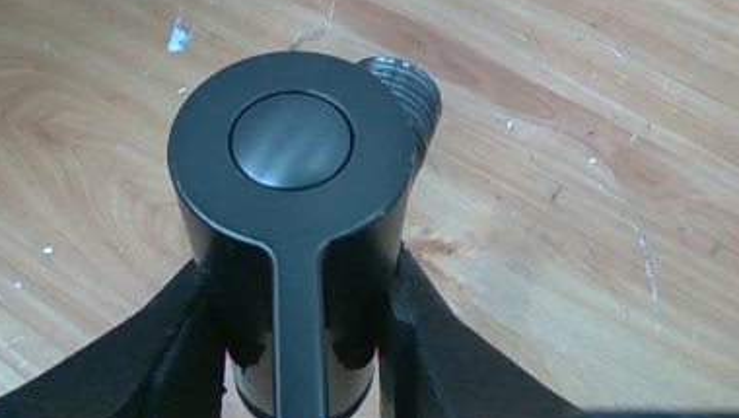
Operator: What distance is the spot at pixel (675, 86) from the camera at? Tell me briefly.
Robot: Roughly 28.2 cm.
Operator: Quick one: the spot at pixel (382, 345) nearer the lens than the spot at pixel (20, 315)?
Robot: yes
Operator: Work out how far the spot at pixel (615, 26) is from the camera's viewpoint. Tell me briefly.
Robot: Estimated at 28.9 cm.
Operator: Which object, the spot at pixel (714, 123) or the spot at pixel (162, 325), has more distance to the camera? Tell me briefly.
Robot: The spot at pixel (714, 123), I'd say.
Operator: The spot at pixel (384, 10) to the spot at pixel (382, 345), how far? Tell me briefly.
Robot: Around 20.1 cm.
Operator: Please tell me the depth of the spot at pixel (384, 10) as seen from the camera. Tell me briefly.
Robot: Around 29.4 cm.
